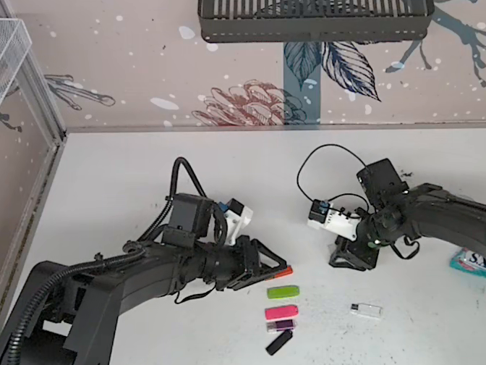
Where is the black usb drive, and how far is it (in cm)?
(277, 344), 90.0 cm
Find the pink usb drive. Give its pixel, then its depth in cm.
(271, 313), 93.9 cm
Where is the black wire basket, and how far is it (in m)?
(238, 2), 0.960 m
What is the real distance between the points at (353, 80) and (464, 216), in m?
0.593
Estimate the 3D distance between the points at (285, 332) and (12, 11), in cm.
80.7
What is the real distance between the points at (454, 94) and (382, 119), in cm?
17.3
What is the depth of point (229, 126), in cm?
127.6
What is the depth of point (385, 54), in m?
1.140
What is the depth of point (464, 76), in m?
1.179
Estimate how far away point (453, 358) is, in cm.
88.6
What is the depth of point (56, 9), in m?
1.034
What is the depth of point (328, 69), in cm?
116.7
